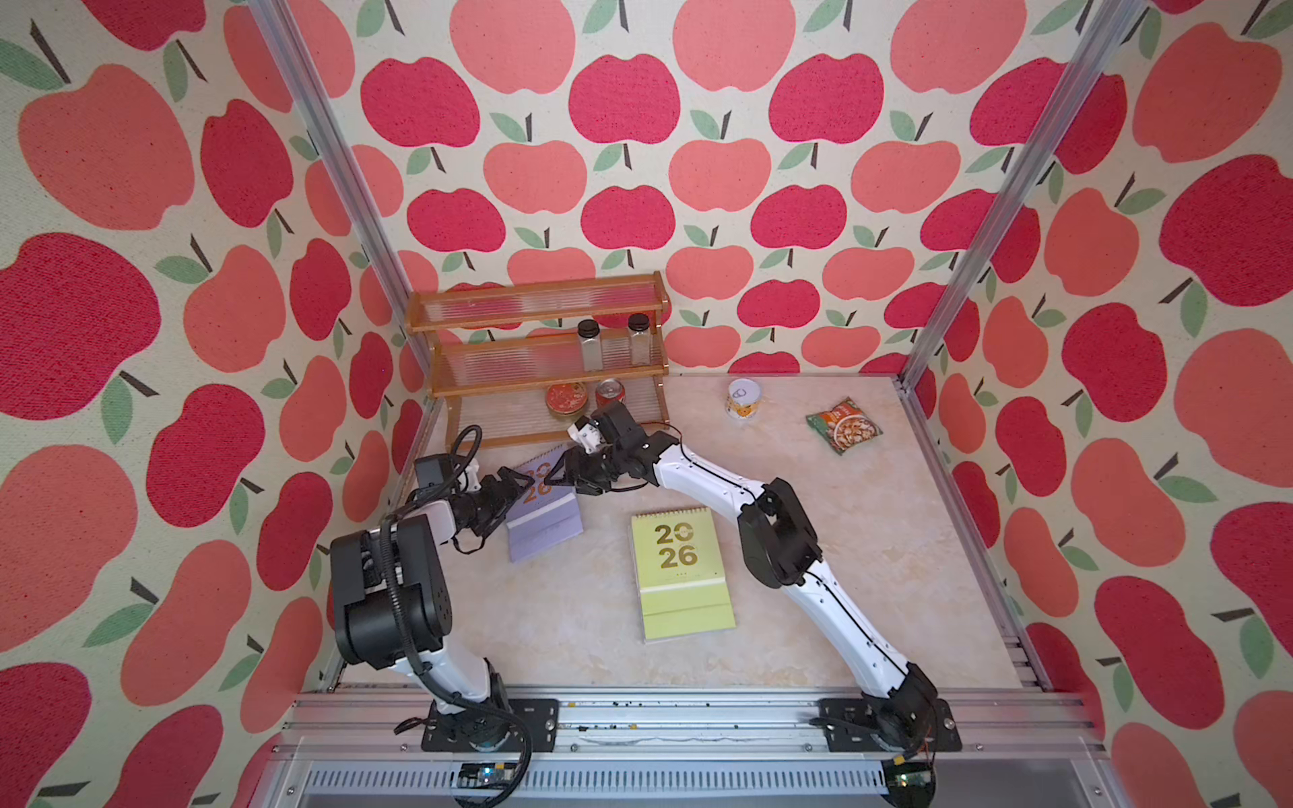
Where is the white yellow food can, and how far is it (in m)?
(743, 394), 1.113 m
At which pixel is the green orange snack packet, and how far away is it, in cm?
(842, 427), 109.3 cm
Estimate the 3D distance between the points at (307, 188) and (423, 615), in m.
0.72
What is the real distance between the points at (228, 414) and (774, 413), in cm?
98.8
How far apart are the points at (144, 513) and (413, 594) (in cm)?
33.4
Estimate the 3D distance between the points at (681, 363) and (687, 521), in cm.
48.2
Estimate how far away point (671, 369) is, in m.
1.25
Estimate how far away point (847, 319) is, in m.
1.15
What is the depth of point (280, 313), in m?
0.74
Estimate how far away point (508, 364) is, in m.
1.09
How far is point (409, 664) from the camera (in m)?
0.49
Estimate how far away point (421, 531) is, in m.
0.51
